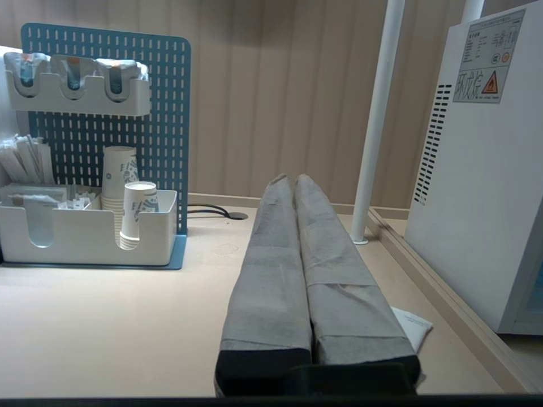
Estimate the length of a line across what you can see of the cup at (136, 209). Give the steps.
Physical span ≈ 5.6 cm
Opposite edges: (124, 208), (158, 211)
Span in the image = √((158 − 124)² + (211 − 208)²) = 34 px
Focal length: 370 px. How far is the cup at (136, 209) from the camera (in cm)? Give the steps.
Distance = focal length × physical span ÷ span in the image = 370 × 5.6 ÷ 34 = 60.9 cm
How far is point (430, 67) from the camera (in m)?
0.937
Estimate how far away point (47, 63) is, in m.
0.575
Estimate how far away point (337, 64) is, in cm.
92.8
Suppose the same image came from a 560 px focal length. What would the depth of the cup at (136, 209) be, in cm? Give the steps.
Distance = focal length × physical span ÷ span in the image = 560 × 5.6 ÷ 34 = 92.2 cm
